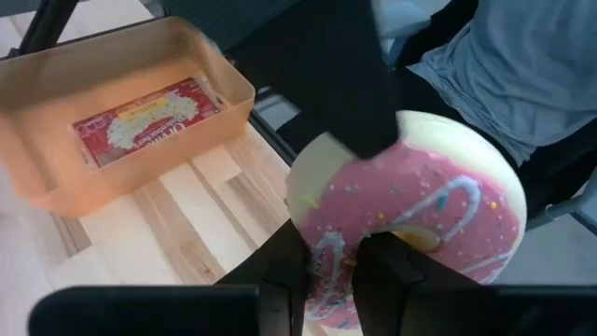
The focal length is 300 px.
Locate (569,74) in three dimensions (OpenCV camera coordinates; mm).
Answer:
(569, -205, 632)

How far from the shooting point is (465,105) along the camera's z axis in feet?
2.381

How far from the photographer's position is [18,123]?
35.8 centimetres

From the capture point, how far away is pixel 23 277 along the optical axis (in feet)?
0.933

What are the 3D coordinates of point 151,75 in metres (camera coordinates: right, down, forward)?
(-0.215, -0.138, 0.433)

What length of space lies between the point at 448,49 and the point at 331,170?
2.980ft

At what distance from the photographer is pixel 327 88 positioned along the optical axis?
61 mm

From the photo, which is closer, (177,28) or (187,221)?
(187,221)

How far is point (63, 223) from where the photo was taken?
1.039 feet

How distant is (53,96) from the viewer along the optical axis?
0.377 m

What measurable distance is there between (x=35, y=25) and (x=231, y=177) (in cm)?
27.4

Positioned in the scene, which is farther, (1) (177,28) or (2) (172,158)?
(1) (177,28)

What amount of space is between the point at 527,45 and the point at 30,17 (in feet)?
3.058

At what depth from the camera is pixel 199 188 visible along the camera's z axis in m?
0.366

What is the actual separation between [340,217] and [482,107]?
786mm

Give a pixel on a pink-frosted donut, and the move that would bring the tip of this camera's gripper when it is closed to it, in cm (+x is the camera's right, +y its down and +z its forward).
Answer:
(409, 215), offset (1.8, -0.8, -3.4)

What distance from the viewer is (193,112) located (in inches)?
16.00

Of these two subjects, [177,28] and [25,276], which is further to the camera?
[177,28]
